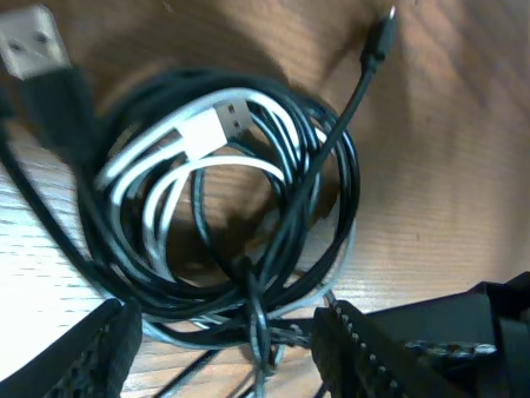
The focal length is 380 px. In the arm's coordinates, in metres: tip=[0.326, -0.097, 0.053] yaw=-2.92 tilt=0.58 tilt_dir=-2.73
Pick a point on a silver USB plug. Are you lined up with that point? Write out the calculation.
Silver USB plug: at (22, 28)
Where the gripper would land: (144, 234)
Error right in the image ≈ -0.029 m
Error up in the image ≈ 0.069 m
Image right, in the arm's axes = (cos(yaw), sin(yaw)) = (cos(-2.92), sin(-2.92)) = (-0.976, -0.220)
Image up, in the arm's axes = (-sin(yaw), cos(yaw)) = (0.220, -0.976)
Move = error right × image right + error up × image up = -0.029 × (-0.976, -0.220) + 0.069 × (0.220, -0.976) = (0.043, -0.061) m
Target = tip + move = (0.326, -0.097) + (0.043, -0.061) = (0.369, -0.158) m
Distance to move = √(0.043² + (-0.061)²) = 0.075 m
Lined up (within 0.02 m)? 0.075 ≥ 0.02, so no
